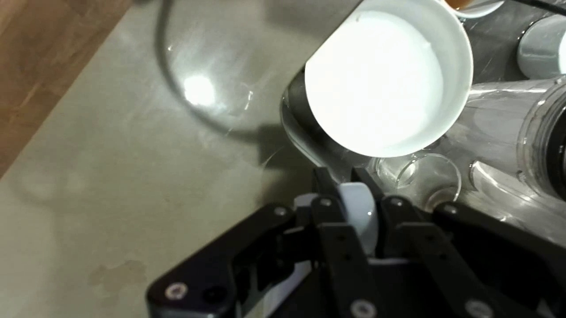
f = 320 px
(1) Tell me how far into the scene the white mug at pixel <360, 214> sits, measured from the camera. Answer in a sentence.
Solution: In this image, the depth of the white mug at pixel <360, 214> is roughly 13.0 centimetres.
(2) Tell me how far into the scene the spot at <84, 180> sits, measured from the camera. Answer in a sentence.
Solution: In this image, the depth of the spot at <84, 180> is roughly 21.0 centimetres.
(3) Tell me how far into the scene the spot at <29, 177> sits, measured from the camera. Answer in a sentence.
Solution: In this image, the depth of the spot at <29, 177> is roughly 20.6 centimetres.
(4) Tell me how far into the scene the spot at <238, 23> sits, measured from the camera. Answer in a sentence.
Solution: In this image, the depth of the spot at <238, 23> is roughly 18.7 centimetres.
(5) Tell me how far into the scene the spot at <97, 108> sits, measured from the camera. Answer in a sentence.
Solution: In this image, the depth of the spot at <97, 108> is roughly 19.7 centimetres.
(6) Tell me how far into the scene the spot at <341, 206> sits, measured from the camera. Answer in a sentence.
Solution: In this image, the depth of the spot at <341, 206> is roughly 12.8 centimetres.
